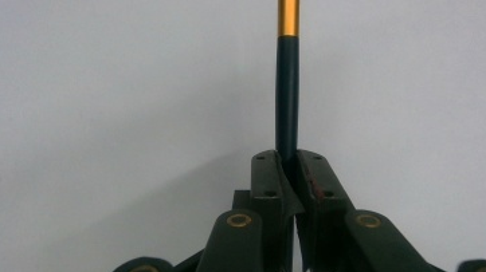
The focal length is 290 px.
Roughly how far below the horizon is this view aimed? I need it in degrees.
73
